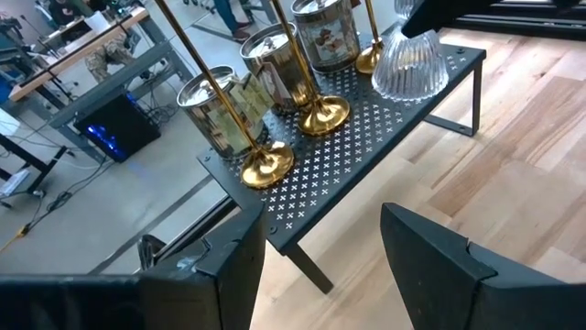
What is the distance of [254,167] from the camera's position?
1.112 feet

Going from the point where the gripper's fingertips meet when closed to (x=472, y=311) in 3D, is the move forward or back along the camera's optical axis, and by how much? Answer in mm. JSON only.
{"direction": "back", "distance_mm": 52}

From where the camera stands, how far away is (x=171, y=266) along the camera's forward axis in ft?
0.200

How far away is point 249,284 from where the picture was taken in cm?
8.4

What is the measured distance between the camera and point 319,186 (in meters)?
0.300

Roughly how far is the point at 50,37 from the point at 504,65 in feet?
11.166

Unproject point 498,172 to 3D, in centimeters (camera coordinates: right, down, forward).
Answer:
(26.5, 0.7, 38.3)

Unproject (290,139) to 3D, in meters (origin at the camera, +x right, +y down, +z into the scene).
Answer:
(-0.006, -0.034, 0.367)

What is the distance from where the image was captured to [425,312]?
7.5 centimetres

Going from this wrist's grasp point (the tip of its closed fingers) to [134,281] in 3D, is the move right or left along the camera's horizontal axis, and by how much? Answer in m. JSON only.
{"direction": "left", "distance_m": 0.029}

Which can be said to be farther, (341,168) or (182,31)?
(341,168)

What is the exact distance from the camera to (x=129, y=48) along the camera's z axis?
115.82 inches

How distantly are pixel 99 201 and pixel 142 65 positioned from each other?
49.98 inches

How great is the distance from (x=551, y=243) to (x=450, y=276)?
1.137 ft

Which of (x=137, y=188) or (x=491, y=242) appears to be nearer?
(x=491, y=242)

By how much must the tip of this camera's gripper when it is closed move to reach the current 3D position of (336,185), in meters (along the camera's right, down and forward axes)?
(0.030, -0.001, 0.182)

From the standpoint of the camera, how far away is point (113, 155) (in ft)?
8.888

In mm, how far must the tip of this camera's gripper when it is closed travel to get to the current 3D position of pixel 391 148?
220

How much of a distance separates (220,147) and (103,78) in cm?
303.0

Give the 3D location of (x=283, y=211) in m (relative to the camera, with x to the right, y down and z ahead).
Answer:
(-0.012, 0.043, 0.296)

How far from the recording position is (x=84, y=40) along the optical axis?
2585 millimetres

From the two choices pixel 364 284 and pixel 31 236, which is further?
pixel 31 236

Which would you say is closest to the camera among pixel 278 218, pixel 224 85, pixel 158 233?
pixel 278 218

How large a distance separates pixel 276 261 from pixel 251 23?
369.9 cm

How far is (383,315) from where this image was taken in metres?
0.327

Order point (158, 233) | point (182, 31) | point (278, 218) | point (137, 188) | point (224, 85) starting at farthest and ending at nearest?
1. point (137, 188)
2. point (158, 233)
3. point (224, 85)
4. point (278, 218)
5. point (182, 31)

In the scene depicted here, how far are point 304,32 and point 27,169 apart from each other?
373.5cm
